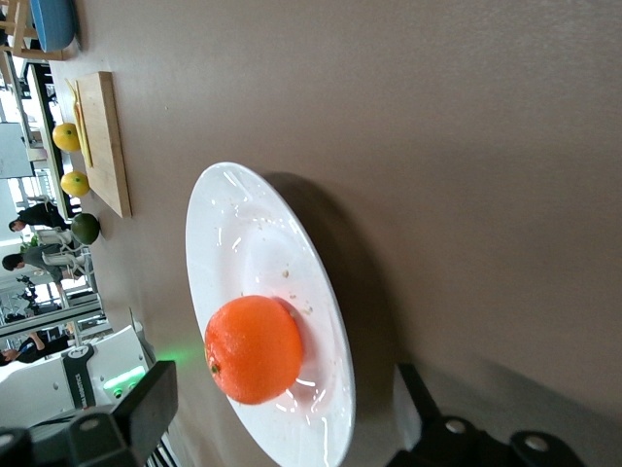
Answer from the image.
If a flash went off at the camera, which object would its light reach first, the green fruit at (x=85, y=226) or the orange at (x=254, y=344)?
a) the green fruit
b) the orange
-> b)
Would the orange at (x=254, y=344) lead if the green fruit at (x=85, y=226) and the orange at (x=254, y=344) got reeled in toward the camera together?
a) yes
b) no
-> a)
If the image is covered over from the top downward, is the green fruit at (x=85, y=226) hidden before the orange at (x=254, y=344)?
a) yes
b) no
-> a)
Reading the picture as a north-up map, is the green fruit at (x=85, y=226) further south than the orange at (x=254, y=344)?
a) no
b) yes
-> a)
